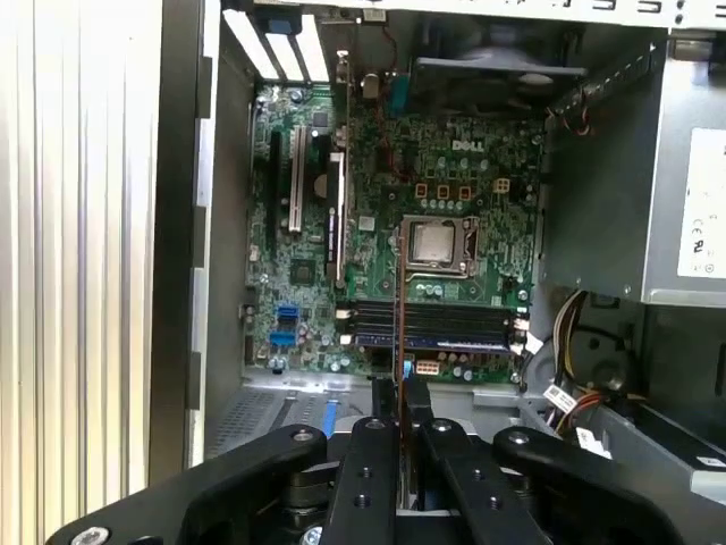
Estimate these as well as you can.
With the surface at (241,512) set to zero depth, the surface at (137,218) sits at 30.2cm.
From the lens, the surface at (190,279) is about 23.3cm away.
Ranking the surface at (446,521) and the surface at (594,80) by depth, the farther comes out as the surface at (594,80).
The distance of the surface at (137,218) from the surface at (661,144) is about 39.6cm.
The surface at (94,144) has a depth from the camera of 39.3cm.
Measured point to point, the surface at (190,279) and the surface at (241,512) are 15.9cm apart.
The surface at (446,521) lies at a distance from the surface at (94,144) of about 43.1cm.
